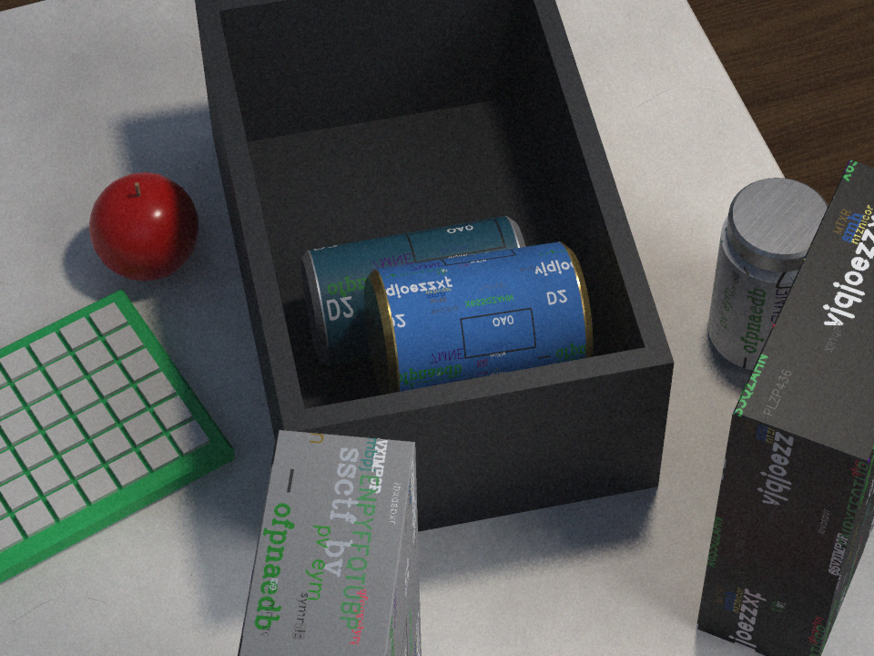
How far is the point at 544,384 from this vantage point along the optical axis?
1196mm

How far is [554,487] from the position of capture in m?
1.279

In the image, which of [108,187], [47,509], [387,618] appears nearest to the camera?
[387,618]

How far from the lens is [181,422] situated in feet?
4.296

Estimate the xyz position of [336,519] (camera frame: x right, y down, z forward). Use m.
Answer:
(-0.041, 0.079, 0.976)

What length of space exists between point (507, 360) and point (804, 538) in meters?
0.193

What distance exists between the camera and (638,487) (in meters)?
1.298

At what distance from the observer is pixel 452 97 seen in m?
1.449

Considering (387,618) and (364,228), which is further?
(364,228)

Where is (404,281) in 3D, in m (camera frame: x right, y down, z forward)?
(-0.017, -0.024, 1.240)

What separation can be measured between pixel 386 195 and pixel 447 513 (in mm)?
230

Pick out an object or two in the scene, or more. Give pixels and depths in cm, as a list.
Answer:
- can (476, 316): 123.4 cm

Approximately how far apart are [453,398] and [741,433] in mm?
166

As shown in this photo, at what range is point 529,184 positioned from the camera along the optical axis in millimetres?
1421

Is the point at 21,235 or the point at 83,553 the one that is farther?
the point at 21,235

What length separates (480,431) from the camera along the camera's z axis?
121.8cm

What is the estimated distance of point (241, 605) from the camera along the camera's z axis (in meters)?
1.261

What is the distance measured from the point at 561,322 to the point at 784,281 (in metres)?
0.126
